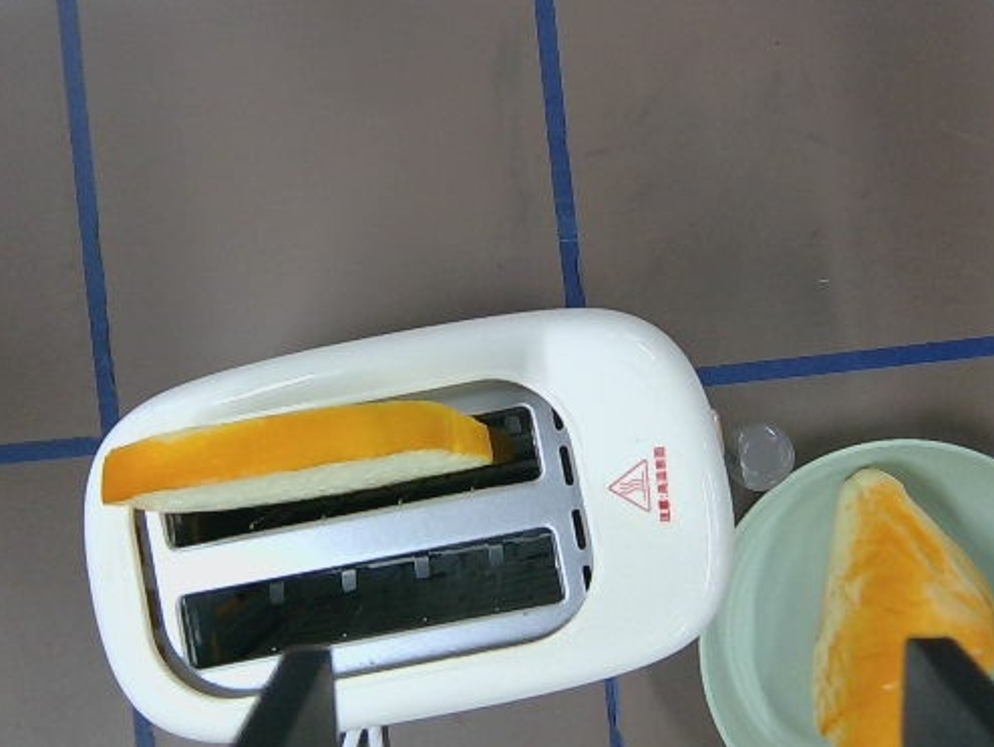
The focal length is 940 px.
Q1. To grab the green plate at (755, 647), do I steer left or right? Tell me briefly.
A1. It's right for the green plate at (755, 647).

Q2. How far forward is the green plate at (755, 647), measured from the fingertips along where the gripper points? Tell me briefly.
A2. It's 300 mm.

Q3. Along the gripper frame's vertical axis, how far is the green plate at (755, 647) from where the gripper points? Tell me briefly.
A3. It's 140 mm down in the gripper's frame.

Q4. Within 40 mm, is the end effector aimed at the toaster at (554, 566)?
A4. no

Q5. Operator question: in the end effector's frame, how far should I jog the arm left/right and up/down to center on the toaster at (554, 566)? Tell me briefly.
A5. Move 8 mm left and 50 mm down.

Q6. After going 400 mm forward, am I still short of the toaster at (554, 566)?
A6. no

